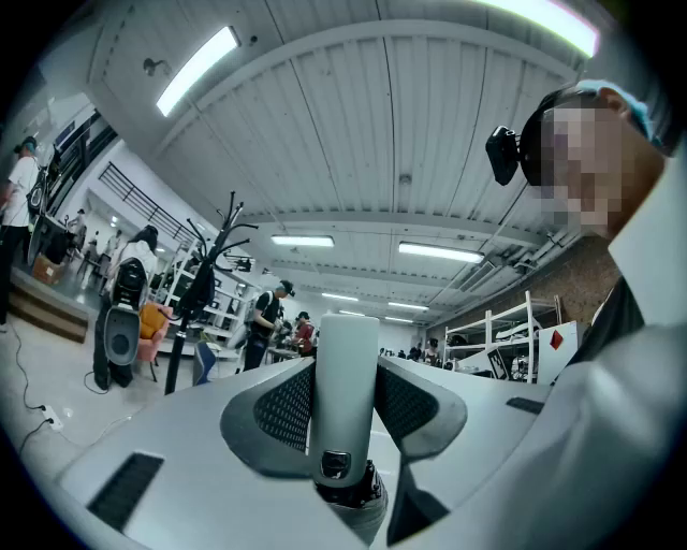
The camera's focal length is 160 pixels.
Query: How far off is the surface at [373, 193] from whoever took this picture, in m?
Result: 1.836 m
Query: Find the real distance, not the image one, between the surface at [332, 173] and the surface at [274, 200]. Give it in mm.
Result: 1114 mm
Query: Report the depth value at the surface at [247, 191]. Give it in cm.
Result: 216.3 cm
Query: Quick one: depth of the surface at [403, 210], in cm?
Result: 194.7 cm
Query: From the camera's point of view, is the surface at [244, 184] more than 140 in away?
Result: no
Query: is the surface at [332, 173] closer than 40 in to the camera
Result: no
